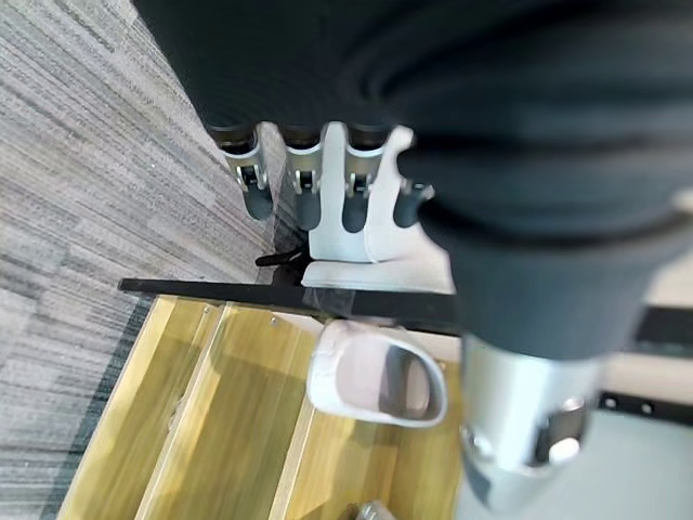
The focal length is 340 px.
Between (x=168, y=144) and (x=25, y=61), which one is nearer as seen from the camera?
(x=25, y=61)

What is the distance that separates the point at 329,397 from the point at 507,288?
0.855 feet

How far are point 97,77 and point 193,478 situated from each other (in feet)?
2.024

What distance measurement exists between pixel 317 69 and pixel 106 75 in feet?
2.267

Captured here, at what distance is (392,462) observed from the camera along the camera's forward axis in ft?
1.479

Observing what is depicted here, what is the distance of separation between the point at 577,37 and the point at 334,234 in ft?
2.261

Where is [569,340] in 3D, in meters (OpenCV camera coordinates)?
(0.041, 0.011, 0.064)

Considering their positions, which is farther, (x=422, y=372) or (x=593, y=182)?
(x=422, y=372)

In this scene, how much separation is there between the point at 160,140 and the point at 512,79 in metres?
0.722

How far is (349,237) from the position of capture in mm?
684

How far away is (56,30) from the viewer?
1.616ft

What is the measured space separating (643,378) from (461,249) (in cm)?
41.7

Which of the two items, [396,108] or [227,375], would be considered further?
[227,375]

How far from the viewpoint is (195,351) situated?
56.8 cm

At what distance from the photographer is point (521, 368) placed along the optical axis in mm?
75

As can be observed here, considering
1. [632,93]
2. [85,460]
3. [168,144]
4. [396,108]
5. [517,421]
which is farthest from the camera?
[168,144]

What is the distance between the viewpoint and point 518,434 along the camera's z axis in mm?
89

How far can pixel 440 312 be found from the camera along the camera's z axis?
0.841 feet

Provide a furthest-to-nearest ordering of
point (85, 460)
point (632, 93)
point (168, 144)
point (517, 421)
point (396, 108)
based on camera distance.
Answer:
point (168, 144) → point (85, 460) → point (517, 421) → point (396, 108) → point (632, 93)

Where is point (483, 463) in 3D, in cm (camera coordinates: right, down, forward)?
(3.9, 5.5, 10.1)

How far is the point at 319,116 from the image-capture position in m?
0.077

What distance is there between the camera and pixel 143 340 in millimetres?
527

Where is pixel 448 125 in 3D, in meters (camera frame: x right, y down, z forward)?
(0.015, -0.024, 0.053)
